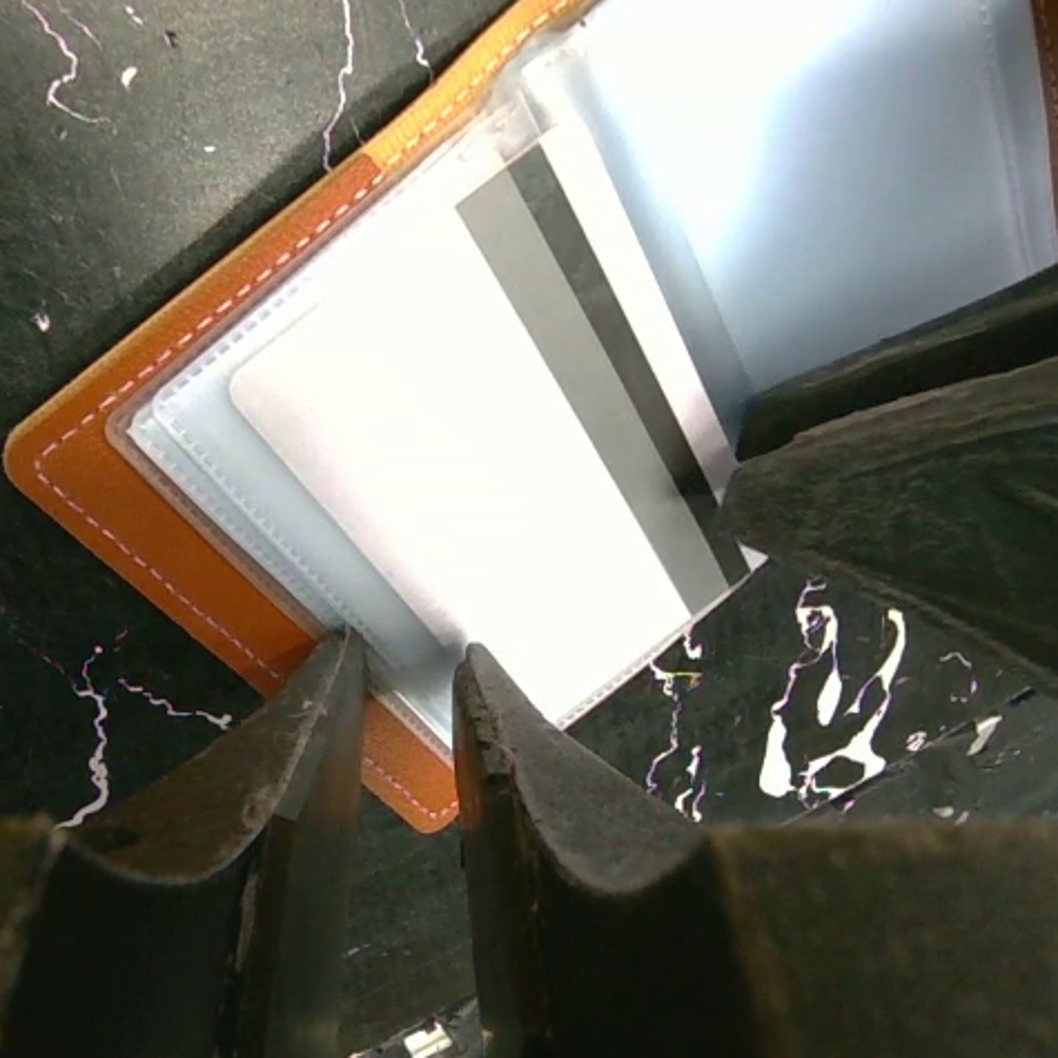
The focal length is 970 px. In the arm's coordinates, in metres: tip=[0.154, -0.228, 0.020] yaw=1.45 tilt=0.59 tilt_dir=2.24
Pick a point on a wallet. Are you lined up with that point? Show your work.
Wallet: at (397, 444)
Going straight down, the gripper lands at: (401, 656)
Offset right in the picture ≈ -0.001 m
Offset up in the picture ≈ 0.035 m
Picture right, in the arm's axes = (cos(yaw), sin(yaw)) = (cos(1.45), sin(1.45)) = (0.121, 0.993)
Picture up, in the arm's axes = (-sin(yaw), cos(yaw)) = (-0.993, 0.121)
Move = offset right × picture right + offset up × picture up = -0.001 × (0.121, 0.993) + 0.035 × (-0.993, 0.121) = (-0.035, 0.003) m
Target = tip + move = (0.154, -0.228) + (-0.035, 0.003) = (0.119, -0.225) m
Length of the move = √((-0.035)² + 0.003²) = 0.035 m
Lined up (within 0.02 m)? 0.035 ≥ 0.02, so no
